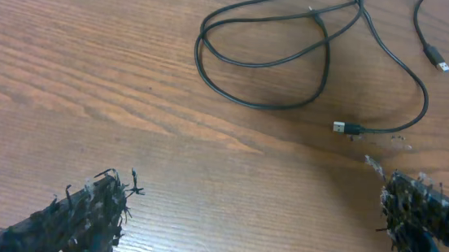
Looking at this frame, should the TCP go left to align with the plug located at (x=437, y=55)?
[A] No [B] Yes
[A]
